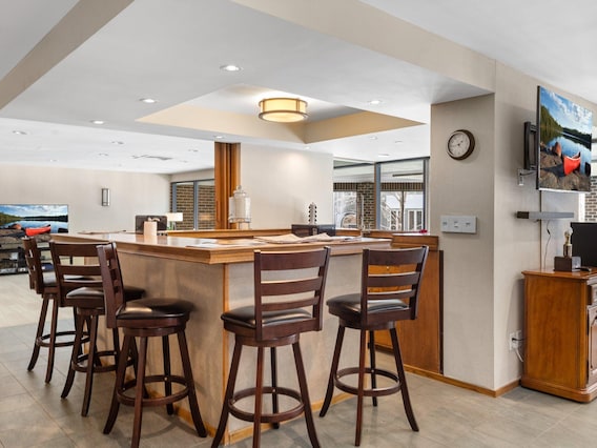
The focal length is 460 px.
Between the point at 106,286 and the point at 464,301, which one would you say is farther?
the point at 464,301

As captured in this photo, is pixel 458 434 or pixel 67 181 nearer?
pixel 458 434

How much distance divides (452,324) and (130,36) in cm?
284

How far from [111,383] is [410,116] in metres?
3.22

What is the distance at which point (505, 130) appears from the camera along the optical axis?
3.29 metres

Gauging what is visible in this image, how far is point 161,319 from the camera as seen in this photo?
2278 millimetres

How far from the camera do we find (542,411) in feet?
9.65

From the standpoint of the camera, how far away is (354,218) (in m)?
8.19

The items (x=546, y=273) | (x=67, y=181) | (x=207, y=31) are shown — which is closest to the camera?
(x=207, y=31)

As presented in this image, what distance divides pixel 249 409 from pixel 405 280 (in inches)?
44.2

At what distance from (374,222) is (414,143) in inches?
89.0

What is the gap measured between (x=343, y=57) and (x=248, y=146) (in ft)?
12.3

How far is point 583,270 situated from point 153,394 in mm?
3154

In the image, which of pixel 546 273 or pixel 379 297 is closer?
pixel 379 297

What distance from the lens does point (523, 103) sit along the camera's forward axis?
3469mm

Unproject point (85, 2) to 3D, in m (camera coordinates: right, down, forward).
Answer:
(-1.08, -1.12, 2.35)

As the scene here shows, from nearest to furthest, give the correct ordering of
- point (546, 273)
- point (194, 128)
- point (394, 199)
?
point (546, 273)
point (194, 128)
point (394, 199)

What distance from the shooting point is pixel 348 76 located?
2923 mm

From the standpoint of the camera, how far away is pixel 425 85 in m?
3.08

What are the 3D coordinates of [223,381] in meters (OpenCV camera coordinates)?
(-0.40, 0.83, 2.45)

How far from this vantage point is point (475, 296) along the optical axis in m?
3.30

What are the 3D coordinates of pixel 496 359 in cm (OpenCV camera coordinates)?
(139, 95, 321)

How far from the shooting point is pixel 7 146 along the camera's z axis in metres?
7.49
